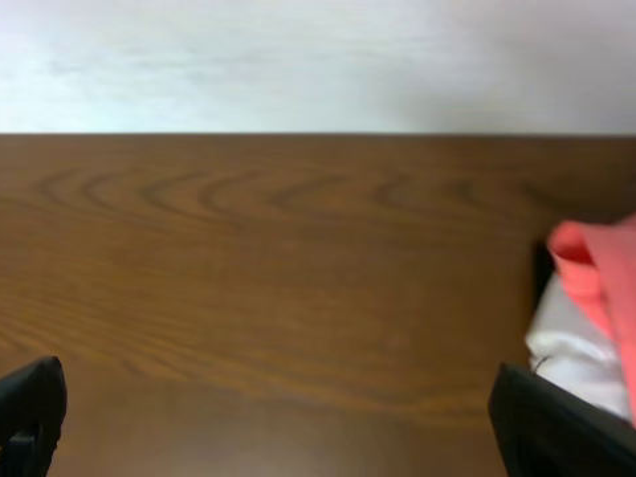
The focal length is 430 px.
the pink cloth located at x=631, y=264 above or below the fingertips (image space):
above
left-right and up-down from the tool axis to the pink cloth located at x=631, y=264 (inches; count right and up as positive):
10, -3
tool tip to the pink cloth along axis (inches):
8
